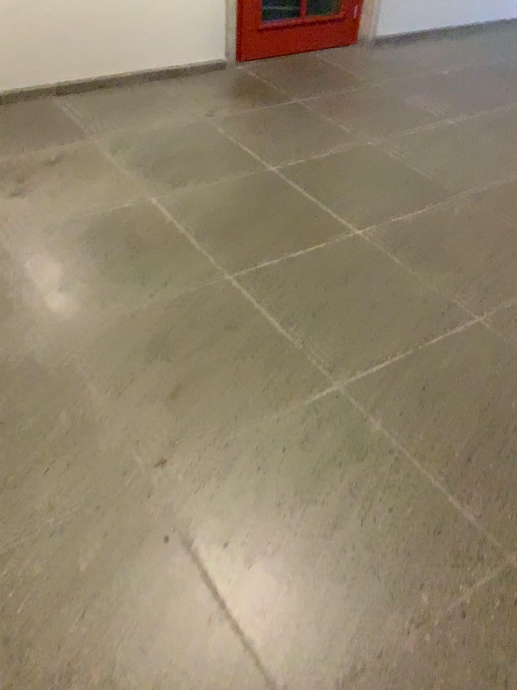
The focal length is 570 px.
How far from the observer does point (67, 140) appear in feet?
10.2

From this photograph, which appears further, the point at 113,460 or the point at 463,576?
the point at 113,460

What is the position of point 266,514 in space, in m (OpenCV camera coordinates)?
(0.02, 0.47, 1.51)

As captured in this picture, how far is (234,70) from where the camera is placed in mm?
4066

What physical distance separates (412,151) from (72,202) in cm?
189

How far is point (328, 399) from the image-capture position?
1833 mm

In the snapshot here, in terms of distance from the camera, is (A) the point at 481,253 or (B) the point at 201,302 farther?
(A) the point at 481,253

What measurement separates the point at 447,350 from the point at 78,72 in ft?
9.36

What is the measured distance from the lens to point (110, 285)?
7.20 feet

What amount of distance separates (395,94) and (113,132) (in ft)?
6.46

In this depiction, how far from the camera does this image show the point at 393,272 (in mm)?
2373

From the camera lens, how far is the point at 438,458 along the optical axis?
1.68 metres

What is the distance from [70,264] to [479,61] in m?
3.93

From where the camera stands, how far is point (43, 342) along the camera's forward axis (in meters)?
1.95

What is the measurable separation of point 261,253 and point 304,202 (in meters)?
0.49

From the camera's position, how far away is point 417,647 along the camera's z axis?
1290 millimetres

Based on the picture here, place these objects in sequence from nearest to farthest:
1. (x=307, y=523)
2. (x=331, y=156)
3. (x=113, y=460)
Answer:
(x=307, y=523), (x=113, y=460), (x=331, y=156)

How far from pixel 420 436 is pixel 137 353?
3.12 feet

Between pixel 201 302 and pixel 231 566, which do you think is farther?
pixel 201 302

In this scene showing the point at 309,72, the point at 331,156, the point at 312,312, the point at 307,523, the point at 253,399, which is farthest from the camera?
the point at 309,72

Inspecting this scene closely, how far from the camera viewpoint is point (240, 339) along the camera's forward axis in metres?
2.01

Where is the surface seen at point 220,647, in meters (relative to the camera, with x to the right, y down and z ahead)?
(-0.08, 0.68, 1.26)

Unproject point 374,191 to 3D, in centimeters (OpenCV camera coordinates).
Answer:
(59, -73, 288)
